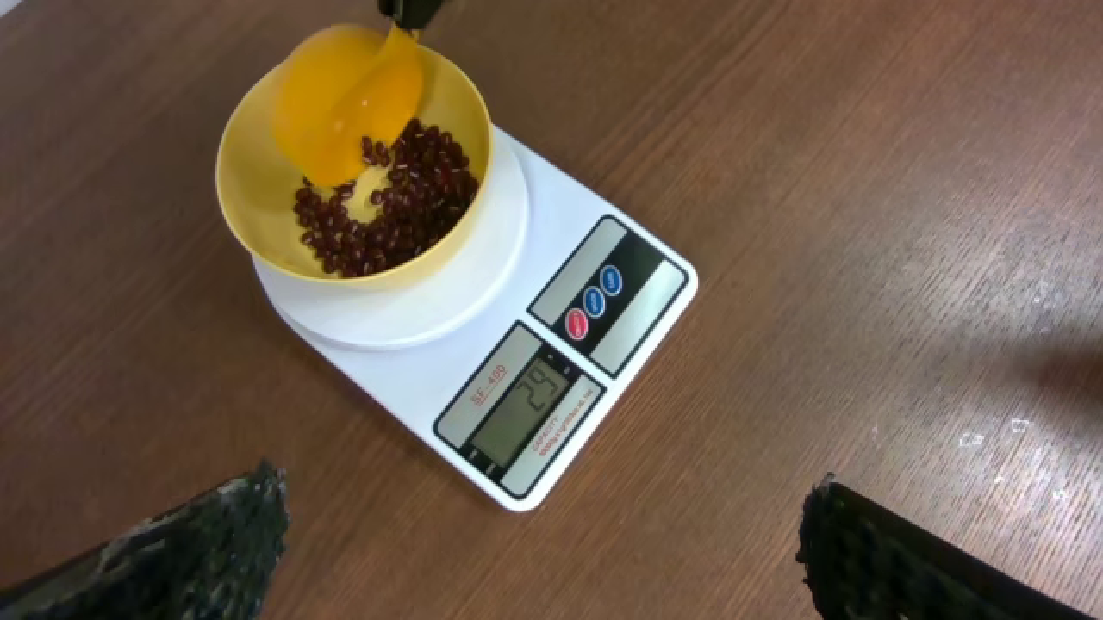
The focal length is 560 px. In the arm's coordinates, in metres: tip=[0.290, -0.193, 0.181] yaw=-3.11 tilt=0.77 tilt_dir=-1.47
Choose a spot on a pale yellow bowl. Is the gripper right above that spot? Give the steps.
Pale yellow bowl: at (259, 179)
Spot straight below the gripper: (577, 496)
Gap right in the image ≈ -0.145 m
Gap up in the image ≈ 0.139 m
Image right, in the arm's axes = (cos(yaw), sin(yaw)) = (cos(-3.11), sin(-3.11)) = (-1.000, -0.032)
Image up, in the arm's axes = (-sin(yaw), cos(yaw)) = (0.032, -1.000)
Move = gap right × image right + gap up × image up = -0.145 × (-1.000, -0.032) + 0.139 × (0.032, -1.000) = (0.149, -0.134) m
Target = tip + move = (0.290, -0.193) + (0.149, -0.134) = (0.439, -0.327) m
Distance to move = √(0.149² + (-0.134)²) = 0.200 m
Lined up (within 0.02 m)? 0.200 ≥ 0.02, so no
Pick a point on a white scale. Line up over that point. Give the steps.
White scale: at (500, 352)
Spot straight below the gripper: (577, 496)
Gap right in the image ≈ -0.037 m
Gap up in the image ≈ 0.068 m
Image right, in the arm's axes = (cos(yaw), sin(yaw)) = (cos(-3.11), sin(-3.11)) = (-1.000, -0.032)
Image up, in the arm's axes = (-sin(yaw), cos(yaw)) = (0.032, -1.000)
Move = gap right × image right + gap up × image up = -0.037 × (-1.000, -0.032) + 0.068 × (0.032, -1.000) = (0.039, -0.067) m
Target = tip + move = (0.290, -0.193) + (0.039, -0.067) = (0.329, -0.260) m
Distance to move = √(0.039² + (-0.067)²) = 0.078 m
Lined up already (within 0.02 m)? 0.078 ≥ 0.02, so no
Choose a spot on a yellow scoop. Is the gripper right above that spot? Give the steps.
Yellow scoop: at (350, 80)
Spot straight below the gripper: (577, 496)
Gap right in the image ≈ -0.082 m
Gap up in the image ≈ 0.152 m
Image right, in the arm's axes = (cos(yaw), sin(yaw)) = (cos(-3.11), sin(-3.11)) = (-1.000, -0.032)
Image up, in the arm's axes = (-sin(yaw), cos(yaw)) = (0.032, -1.000)
Move = gap right × image right + gap up × image up = -0.082 × (-1.000, -0.032) + 0.152 × (0.032, -1.000) = (0.087, -0.149) m
Target = tip + move = (0.290, -0.193) + (0.087, -0.149) = (0.377, -0.342) m
Distance to move = √(0.087² + (-0.149)²) = 0.173 m
Lined up (within 0.02 m)? 0.173 ≥ 0.02, so no
